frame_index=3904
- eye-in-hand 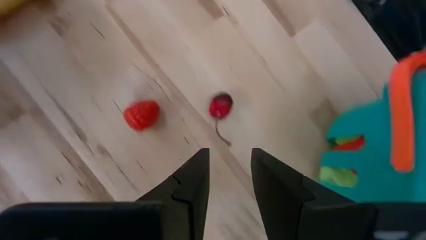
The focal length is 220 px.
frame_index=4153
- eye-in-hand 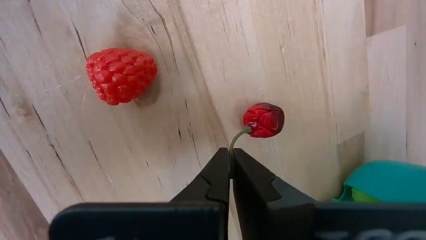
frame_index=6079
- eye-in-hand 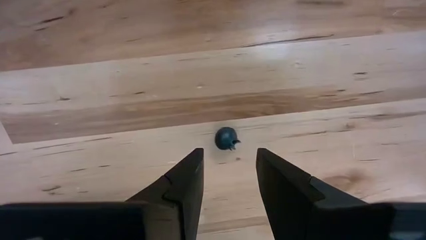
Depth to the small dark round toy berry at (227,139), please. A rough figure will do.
The small dark round toy berry at (227,139) sits about 5 inches away.

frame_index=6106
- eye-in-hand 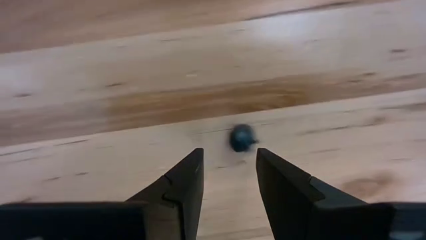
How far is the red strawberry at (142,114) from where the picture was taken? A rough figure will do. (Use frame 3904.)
Estimated at 6 inches.

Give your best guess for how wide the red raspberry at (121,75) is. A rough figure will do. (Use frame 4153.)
My estimate is 1 inch.

